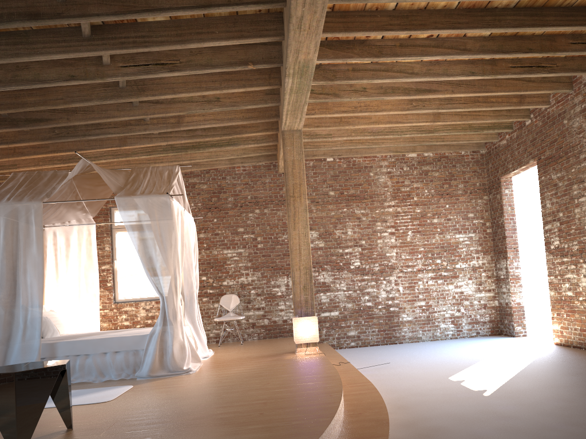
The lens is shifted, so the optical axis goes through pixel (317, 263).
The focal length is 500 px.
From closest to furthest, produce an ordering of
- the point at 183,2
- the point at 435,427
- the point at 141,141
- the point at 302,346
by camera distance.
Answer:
the point at 435,427 < the point at 183,2 < the point at 302,346 < the point at 141,141

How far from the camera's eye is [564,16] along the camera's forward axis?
17.3ft

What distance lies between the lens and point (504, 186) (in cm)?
951

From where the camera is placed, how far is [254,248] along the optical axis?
9561mm

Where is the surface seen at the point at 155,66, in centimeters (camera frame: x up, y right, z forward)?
(212, -176, 543)

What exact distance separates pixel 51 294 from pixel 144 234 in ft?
8.63

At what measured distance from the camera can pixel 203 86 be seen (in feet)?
19.9

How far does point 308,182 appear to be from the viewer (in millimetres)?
9740

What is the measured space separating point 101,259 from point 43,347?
3756 millimetres

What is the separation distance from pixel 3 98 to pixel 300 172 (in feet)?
12.0

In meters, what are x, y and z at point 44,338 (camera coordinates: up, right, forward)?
(-0.94, -3.44, 6.34)

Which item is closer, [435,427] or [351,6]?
[435,427]

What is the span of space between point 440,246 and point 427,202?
92 centimetres

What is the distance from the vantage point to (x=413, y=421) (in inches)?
165

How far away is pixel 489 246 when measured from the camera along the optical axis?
10004 mm

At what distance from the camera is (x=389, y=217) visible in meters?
9.85

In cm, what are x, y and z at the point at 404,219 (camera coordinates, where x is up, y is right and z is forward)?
(85, 169, 988)

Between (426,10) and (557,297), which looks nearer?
(426,10)

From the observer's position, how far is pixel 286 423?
3.27 m

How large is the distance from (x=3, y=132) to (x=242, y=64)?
3.79m

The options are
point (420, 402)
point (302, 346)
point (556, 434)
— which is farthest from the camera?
point (302, 346)

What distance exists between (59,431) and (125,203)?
10.1 feet

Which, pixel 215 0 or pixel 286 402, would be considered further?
pixel 215 0
